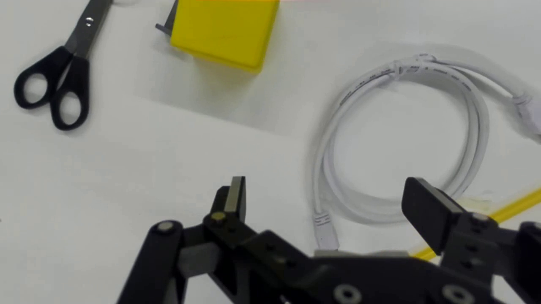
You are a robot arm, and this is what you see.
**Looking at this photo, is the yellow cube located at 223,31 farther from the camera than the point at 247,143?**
no

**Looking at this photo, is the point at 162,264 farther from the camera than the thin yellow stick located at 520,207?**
no

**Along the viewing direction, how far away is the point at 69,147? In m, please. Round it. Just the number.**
0.22

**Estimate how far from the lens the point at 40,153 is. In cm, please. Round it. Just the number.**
22

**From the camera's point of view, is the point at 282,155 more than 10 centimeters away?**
yes

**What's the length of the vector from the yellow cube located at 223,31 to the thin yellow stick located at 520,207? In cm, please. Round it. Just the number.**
25

